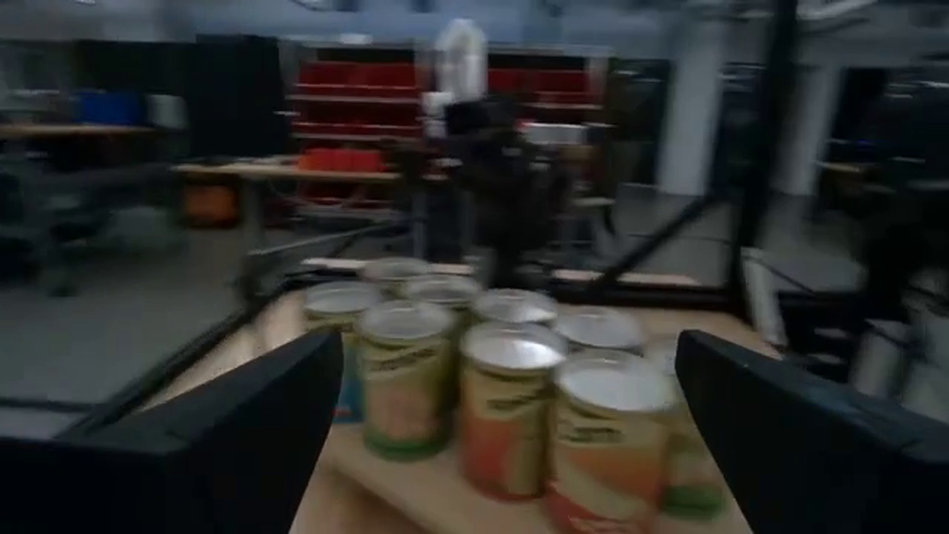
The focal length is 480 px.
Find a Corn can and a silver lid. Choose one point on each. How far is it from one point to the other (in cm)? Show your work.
Corn can: at (614, 401), depth ≈ 24.9 cm
Silver lid: at (509, 346), depth ≈ 30.3 cm
Offset in the image plane ≈ 5.5 cm
Depth offset = 30.3 - 24.9 = 5.4 cm
Straight-line distance = sqrt(offset in the image plane^2 + depth offset^2) = sqrt(5.5^2 + 5.4^2) = 7.7 cm
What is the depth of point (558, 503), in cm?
27.6
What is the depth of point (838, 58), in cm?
460.5
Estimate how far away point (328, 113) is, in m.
4.442
